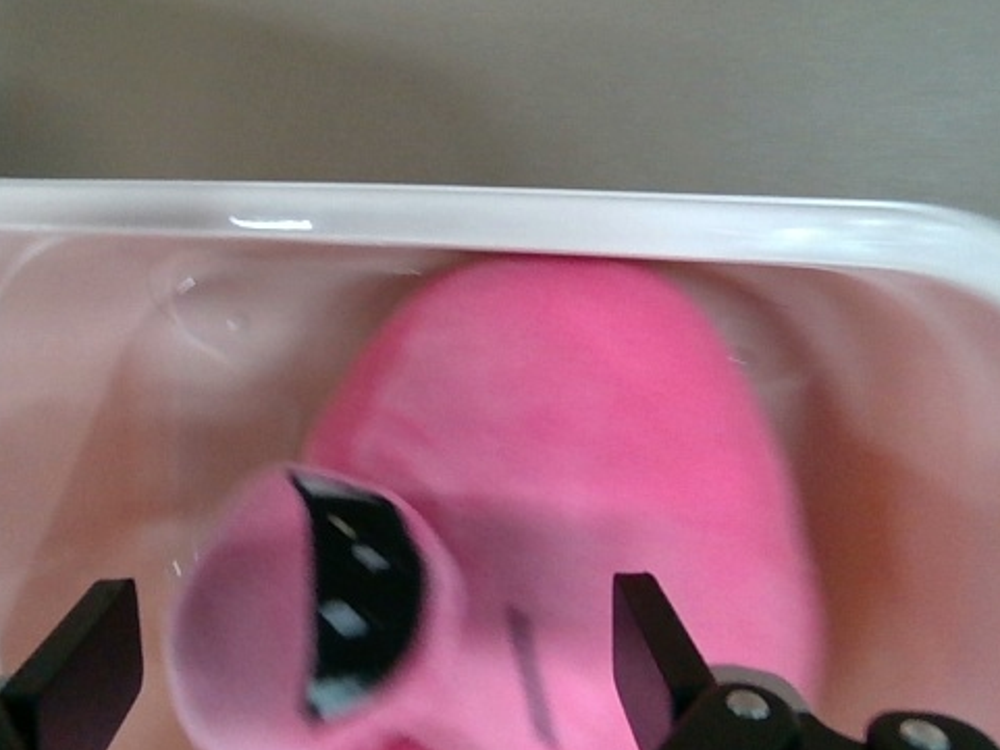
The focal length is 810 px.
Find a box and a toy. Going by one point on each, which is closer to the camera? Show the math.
Box: at (55, 366), depth ≈ 30.0 cm
Toy: at (547, 431), depth ≈ 20.4 cm
Comparison: 20.4 < 30.0
Answer: toy
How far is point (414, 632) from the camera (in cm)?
17.0
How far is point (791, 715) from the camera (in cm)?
10.2
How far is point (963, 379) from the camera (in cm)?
20.6
